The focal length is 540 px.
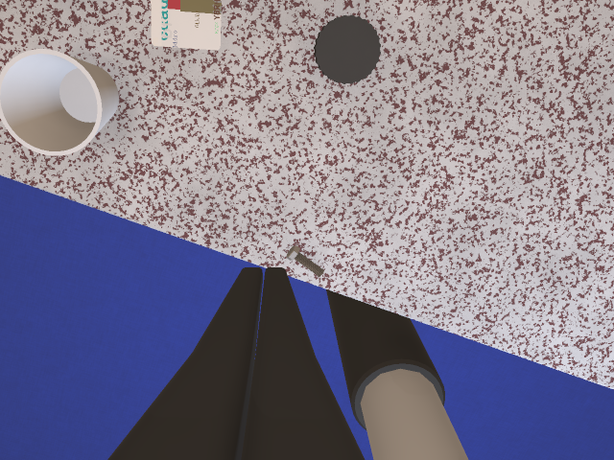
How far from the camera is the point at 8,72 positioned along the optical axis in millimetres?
344

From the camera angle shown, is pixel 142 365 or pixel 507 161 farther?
pixel 142 365

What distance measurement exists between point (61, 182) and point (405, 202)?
0.295 m

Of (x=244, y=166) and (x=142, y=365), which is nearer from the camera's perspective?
(x=244, y=166)

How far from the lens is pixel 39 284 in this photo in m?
1.410

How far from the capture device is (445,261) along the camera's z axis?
0.490 m

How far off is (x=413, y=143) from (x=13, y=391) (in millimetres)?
1505

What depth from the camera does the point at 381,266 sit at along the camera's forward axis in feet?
1.602

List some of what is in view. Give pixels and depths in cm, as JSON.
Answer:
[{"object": "cup", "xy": [54, 101], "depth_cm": 41.3}, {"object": "cap", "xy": [347, 49], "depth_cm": 41.1}, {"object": "bolt", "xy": [304, 261], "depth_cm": 47.2}]

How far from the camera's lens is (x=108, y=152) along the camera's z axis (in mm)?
442

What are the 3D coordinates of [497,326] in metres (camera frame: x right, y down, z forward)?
(0.180, 0.091, 0.514)

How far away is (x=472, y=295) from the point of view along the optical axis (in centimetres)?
50.2

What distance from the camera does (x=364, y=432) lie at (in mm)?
1617

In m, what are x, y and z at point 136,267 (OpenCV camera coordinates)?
(-0.453, 0.101, 1.411)

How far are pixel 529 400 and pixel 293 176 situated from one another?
4.728 ft

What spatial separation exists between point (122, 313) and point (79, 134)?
1.145m

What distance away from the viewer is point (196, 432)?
92 millimetres
